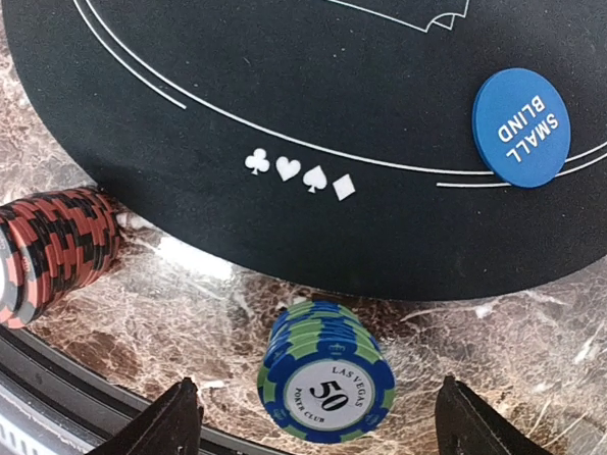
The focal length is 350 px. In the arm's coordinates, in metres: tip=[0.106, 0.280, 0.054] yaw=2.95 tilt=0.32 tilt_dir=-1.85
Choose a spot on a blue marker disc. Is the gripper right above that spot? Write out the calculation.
Blue marker disc: at (520, 118)
Spot straight below the gripper: (318, 401)
Error right in the image ≈ 0.082 m
Error up in the image ≈ 0.089 m
Image right, in the arm's axes = (cos(yaw), sin(yaw)) = (cos(2.95), sin(2.95)) = (-0.982, 0.190)
Image up, in the arm's axes = (-sin(yaw), cos(yaw)) = (-0.190, -0.982)
Move = error right · image right + error up · image up = 0.082 · (-0.982, 0.190) + 0.089 · (-0.190, -0.982) = (-0.097, -0.072) m
Goal = tip + move = (0.106, 0.280) + (-0.097, -0.072) = (0.009, 0.208) m
Length of the move = √((-0.097)² + (-0.072)²) = 0.121 m
Lined up (within 0.02 m)? 0.121 ≥ 0.02, so no
